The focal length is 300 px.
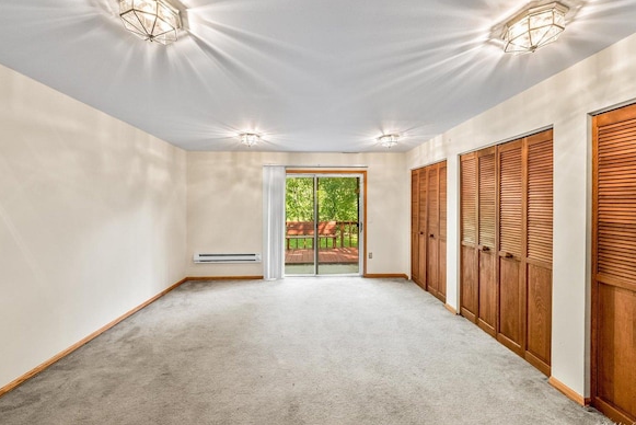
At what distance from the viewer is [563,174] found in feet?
7.34

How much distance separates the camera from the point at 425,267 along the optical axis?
4.84 meters

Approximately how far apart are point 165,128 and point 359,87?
2.61 meters

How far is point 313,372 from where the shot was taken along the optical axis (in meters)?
2.42

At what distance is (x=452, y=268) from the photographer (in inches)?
152

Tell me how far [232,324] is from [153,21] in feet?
9.58

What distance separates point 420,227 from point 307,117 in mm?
2779

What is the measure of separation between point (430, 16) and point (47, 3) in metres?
1.87

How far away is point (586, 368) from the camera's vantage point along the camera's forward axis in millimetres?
2050

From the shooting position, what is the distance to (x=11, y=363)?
7.04 ft

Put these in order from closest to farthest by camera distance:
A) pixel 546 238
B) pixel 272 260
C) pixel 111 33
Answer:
pixel 111 33 → pixel 546 238 → pixel 272 260

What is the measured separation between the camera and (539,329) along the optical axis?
2512mm

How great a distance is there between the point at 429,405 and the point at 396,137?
314 cm

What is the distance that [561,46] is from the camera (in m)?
1.89

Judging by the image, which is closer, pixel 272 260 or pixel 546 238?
pixel 546 238

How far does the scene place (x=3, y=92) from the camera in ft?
7.00

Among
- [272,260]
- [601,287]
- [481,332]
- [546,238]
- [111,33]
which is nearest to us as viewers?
[111,33]

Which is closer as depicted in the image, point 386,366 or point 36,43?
point 36,43

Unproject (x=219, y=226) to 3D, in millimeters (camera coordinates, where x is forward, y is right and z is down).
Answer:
(5353, -1757, 245)

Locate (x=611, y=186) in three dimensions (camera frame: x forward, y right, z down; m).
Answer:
(1.94, 1.83, -0.16)

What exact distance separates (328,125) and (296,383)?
8.86 ft

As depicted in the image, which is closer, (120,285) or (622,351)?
(622,351)

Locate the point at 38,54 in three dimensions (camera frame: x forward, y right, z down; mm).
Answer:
(1949, -1823, -1031)
